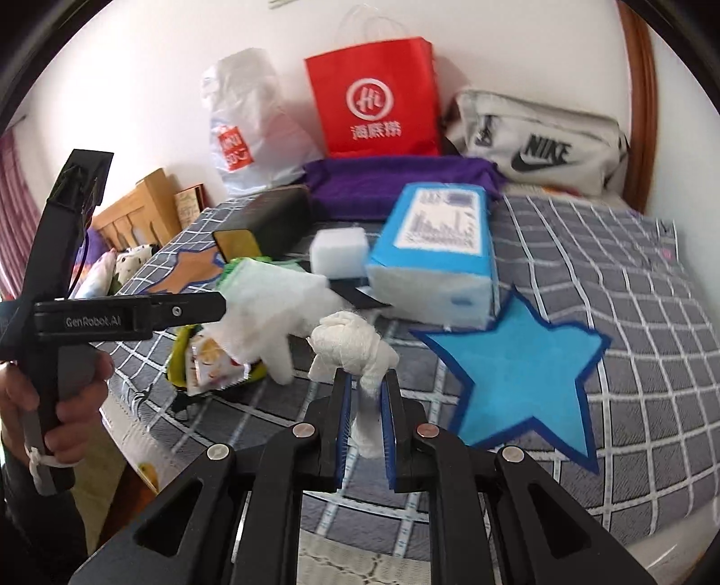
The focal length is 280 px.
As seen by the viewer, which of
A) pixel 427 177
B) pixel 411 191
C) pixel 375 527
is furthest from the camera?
pixel 427 177

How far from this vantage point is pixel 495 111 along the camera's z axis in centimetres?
35.3

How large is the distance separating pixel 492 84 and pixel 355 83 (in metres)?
0.29

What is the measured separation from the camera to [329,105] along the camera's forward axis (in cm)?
43.4

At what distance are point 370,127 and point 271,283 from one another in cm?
40.8

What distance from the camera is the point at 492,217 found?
1.058ft

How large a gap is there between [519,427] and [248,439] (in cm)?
17.8

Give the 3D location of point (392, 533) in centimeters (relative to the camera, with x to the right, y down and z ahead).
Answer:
(1.4, 12.0, 10.9)

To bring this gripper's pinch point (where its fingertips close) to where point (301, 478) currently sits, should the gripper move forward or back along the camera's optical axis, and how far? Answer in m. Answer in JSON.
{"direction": "back", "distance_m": 0.068}

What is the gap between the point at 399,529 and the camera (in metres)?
0.11

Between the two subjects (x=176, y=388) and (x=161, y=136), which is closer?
(x=176, y=388)

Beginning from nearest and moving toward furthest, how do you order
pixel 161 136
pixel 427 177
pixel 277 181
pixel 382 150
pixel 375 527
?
1. pixel 375 527
2. pixel 427 177
3. pixel 382 150
4. pixel 277 181
5. pixel 161 136

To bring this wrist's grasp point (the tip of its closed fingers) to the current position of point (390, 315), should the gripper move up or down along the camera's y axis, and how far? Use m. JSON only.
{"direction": "up", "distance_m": 0.029}

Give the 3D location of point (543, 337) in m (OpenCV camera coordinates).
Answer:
(0.136, 0.024, 0.179)

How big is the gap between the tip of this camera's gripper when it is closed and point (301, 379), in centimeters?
8.6

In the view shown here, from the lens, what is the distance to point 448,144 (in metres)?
0.45

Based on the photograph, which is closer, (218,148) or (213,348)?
(213,348)

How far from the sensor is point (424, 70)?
1.121 ft

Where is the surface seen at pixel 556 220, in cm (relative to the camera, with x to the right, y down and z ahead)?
(26.3, -11.8, 30.3)

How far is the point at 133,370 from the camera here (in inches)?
8.95

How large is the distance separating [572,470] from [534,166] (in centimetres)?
46.1

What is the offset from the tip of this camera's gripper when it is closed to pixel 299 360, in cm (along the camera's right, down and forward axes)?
(-5.2, 0.6, 7.9)

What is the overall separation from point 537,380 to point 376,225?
0.866ft

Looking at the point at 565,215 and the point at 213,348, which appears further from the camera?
the point at 565,215

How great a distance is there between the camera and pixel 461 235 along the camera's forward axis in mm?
200

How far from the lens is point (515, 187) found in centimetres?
39.5

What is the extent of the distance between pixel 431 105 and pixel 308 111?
1.057 feet
